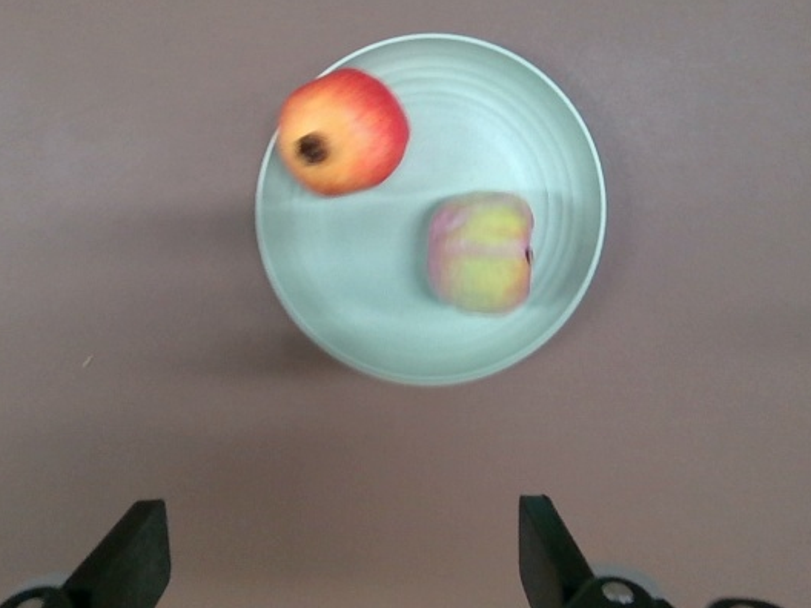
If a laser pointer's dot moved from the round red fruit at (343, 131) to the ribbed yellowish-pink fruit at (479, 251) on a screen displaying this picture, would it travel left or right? right
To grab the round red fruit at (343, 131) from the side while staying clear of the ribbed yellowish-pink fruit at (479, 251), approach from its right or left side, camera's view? left
